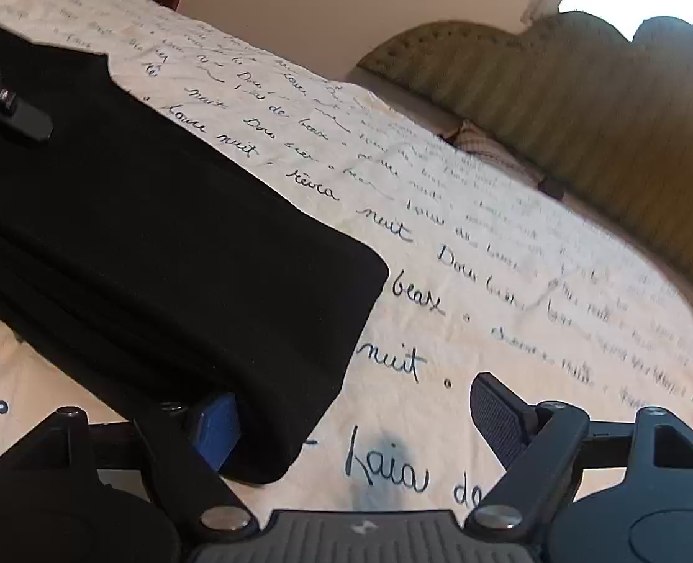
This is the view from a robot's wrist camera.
Which is nearer to the camera, would you say: the surface at (156,278) or the surface at (508,158)?
=> The surface at (156,278)
Looking at this photo, would you say the surface at (485,102) is nearer to the camera than the surface at (431,216)? (Y/N)
=> N
how far away is the surface at (431,216) from the surface at (149,277)
[cm]
=> 29.3 centimeters
The surface at (634,295) and the surface at (156,278): distance? [cm]
=> 60.5 centimeters
Distance of the surface at (634,295) from the lens? [cm]
=> 54.7 centimeters
Give me the depth of the surface at (149,277). [cm]
=> 15.7 centimeters
What is the depth value of the surface at (110,463)? [cm]
=> 7.9 centimeters
